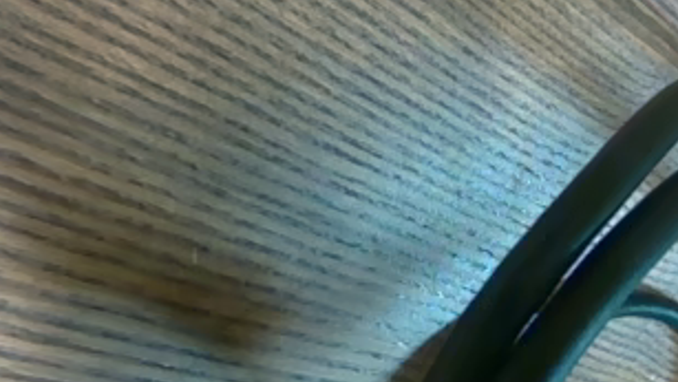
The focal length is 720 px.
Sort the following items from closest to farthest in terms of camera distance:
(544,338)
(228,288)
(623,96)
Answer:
(544,338), (228,288), (623,96)

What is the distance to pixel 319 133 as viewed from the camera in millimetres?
98

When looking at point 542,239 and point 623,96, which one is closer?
point 542,239

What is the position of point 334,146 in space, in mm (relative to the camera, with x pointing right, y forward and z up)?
(0, 100, 6)

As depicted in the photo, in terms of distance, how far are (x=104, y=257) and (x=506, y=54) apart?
0.063m

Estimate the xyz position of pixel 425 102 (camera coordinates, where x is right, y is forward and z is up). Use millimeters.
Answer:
(13, 104, 13)

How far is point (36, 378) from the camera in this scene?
0.093 metres

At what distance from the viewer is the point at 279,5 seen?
90 millimetres

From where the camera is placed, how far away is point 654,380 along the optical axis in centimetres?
15.6

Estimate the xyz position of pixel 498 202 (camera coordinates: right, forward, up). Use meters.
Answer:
(0.026, 0.117, -0.002)

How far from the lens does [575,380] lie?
143 mm

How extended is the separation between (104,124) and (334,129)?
0.029 m

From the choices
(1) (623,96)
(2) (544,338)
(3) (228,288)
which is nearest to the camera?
(2) (544,338)

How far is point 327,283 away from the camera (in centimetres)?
10.7

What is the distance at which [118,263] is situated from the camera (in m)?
0.092

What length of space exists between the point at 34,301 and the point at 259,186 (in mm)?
30

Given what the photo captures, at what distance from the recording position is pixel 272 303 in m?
0.104

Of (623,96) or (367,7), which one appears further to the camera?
(623,96)

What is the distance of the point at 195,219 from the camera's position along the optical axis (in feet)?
0.311

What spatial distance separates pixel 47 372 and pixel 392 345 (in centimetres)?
5.1

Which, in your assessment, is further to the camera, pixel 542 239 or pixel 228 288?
pixel 228 288

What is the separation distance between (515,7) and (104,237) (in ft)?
0.214
